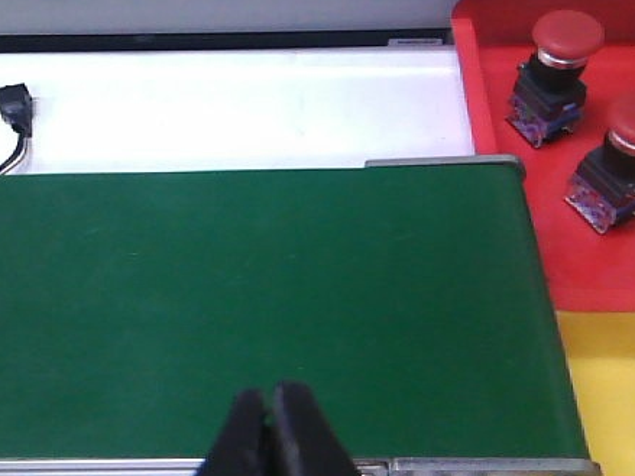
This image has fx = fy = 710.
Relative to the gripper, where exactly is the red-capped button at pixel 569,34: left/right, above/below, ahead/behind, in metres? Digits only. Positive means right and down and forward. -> [0.16, -0.04, 0.32]
